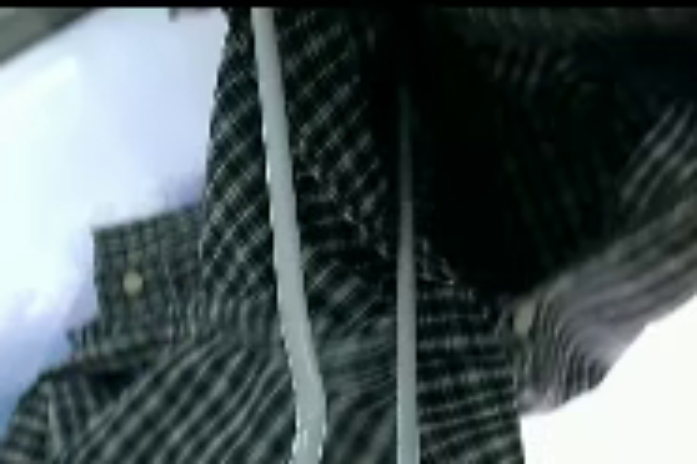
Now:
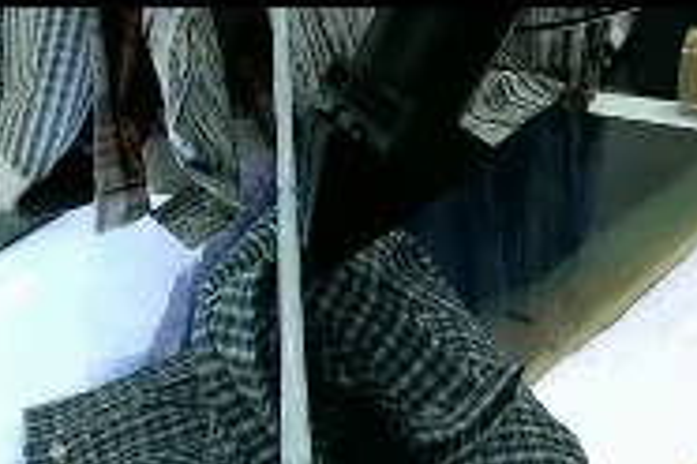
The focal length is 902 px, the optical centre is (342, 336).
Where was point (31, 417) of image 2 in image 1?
[102, 242]
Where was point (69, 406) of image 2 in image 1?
[145, 230]
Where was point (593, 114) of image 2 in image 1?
out of view
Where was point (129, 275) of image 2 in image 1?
[206, 82]
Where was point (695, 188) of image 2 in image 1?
out of view
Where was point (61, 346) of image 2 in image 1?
[130, 159]
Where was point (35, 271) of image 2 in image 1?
[98, 69]
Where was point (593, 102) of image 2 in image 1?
out of view
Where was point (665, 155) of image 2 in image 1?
out of view
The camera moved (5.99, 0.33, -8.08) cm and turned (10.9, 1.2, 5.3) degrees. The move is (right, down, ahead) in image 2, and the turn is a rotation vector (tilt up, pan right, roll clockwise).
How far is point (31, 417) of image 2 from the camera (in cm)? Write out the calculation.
Same point in image 1: (102, 242)
Lens distortion: small
With the camera's turn undone = (102, 242) rotated by (-10.9, -1.2, -5.3) degrees = (82, 437)
Disparity in x = 82 - 31 = 51 px
Pixels from centre = 82 - 342 = -260 px
Depth = (focal length · move right - pixels from centre · move ahead) / disparity = (902 · 5.99 - (-260) · (-8.08)) / 51 = (5402.98 - 2100.8) / 51 = 3302.18 / 51 = 64.7 cm
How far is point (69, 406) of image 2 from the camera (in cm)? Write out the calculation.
Same point in image 1: (145, 230)
Lens distortion: small
With the camera's turn undone = (145, 230) rotated by (-10.9, -1.2, -5.3) degrees = (125, 421)
Disparity in x = 125 - 69 = 56 px
Pixels from centre = 125 - 342 = -217 px
Depth = (focal length · move right - pixels from centre · move ahead) / disparity = (902 · 5.99 - (-217) · (-8.08)) / 56 = (5402.98 - 1753.36) / 56 = 3649.62 / 56 = 65.2 cm
